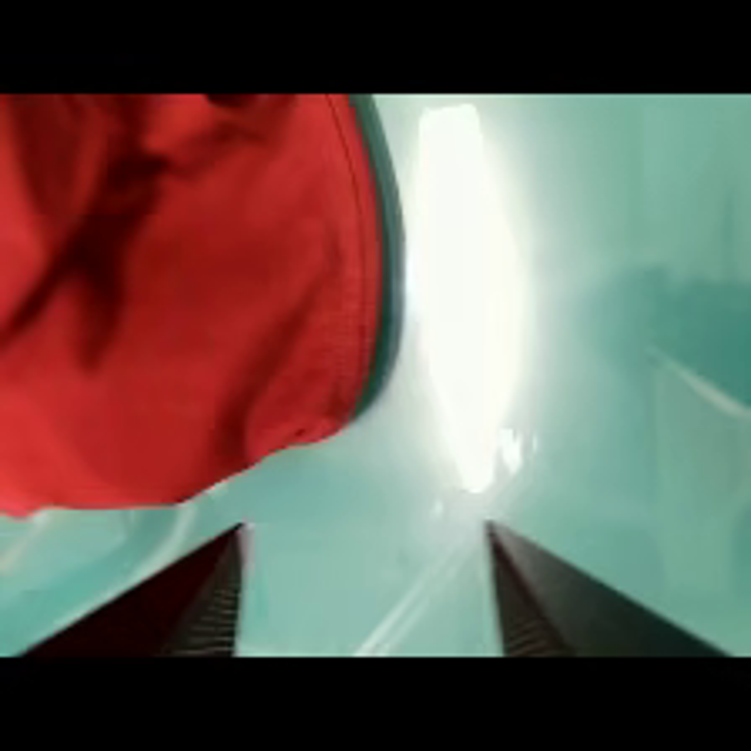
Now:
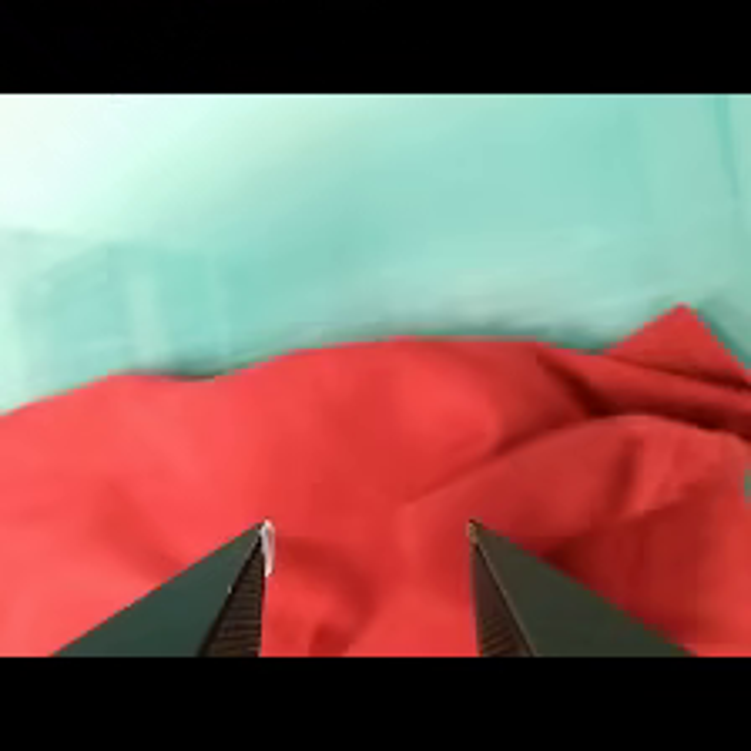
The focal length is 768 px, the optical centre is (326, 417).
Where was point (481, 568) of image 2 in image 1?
on the gripper
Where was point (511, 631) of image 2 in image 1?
on the gripper
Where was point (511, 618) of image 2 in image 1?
on the gripper
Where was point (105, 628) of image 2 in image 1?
on the gripper
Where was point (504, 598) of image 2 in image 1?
on the gripper
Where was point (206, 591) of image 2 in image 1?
on the gripper
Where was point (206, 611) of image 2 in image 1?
on the gripper
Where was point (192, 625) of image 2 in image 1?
on the gripper
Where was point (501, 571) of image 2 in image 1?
on the gripper
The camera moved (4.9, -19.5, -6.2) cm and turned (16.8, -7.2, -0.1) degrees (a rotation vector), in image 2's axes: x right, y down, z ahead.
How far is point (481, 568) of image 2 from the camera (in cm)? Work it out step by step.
Match in image 1: it moves with the camera, so can't triangulate
Estimated depth ~ 17.8 cm
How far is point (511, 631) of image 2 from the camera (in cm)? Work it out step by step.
Match in image 1: it moves with the camera, so can't triangulate
Estimated depth ~ 15.6 cm
